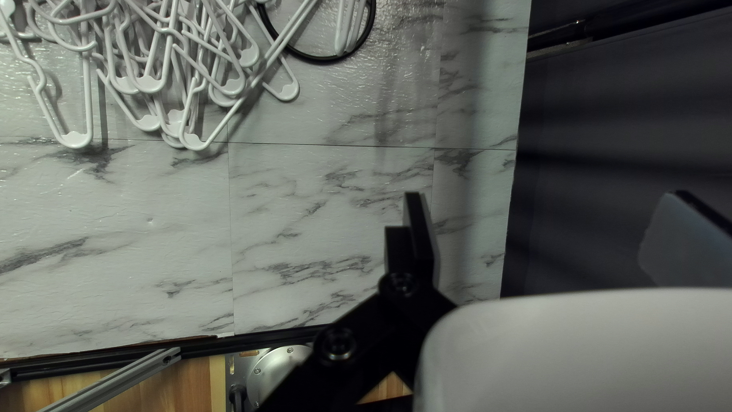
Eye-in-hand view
- sensor-to-spot at (691,84) distance: 21 inches
- the spot at (577,245) vs the spot at (336,173) nearer camera: The spot at (336,173)
- the spot at (445,167) camera range: 26 inches
- deeper of the spot at (552,301) and the spot at (352,241): The spot at (352,241)
- the spot at (227,148) depth: 21 inches
